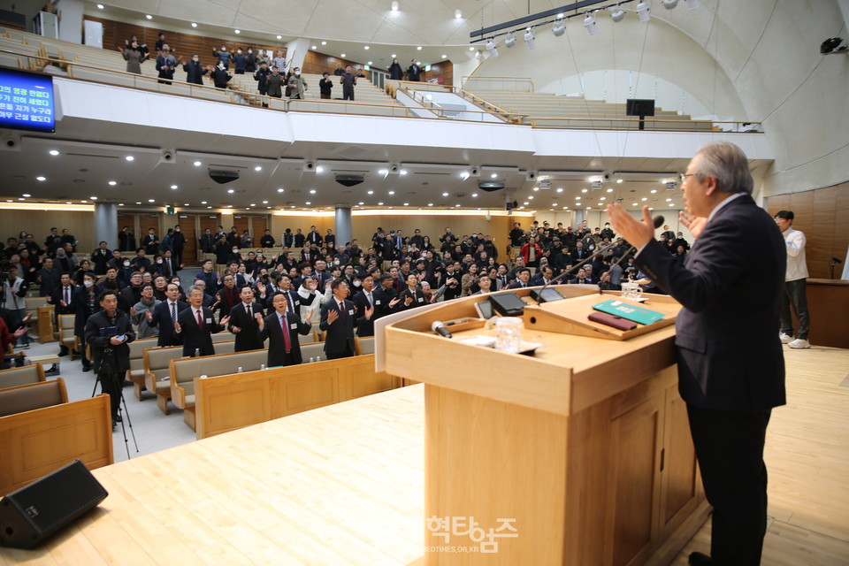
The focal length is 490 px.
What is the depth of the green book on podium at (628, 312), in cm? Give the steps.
Opposite edges: (600, 302), (660, 320)
Physical size ≈ 22.9 cm
Size in the image = √((660 - 600)² + (320 - 302)²) = 63 px
Depth = focal length · physical size / size in the image = 490 · 22.9 / 63 = 178.1 cm
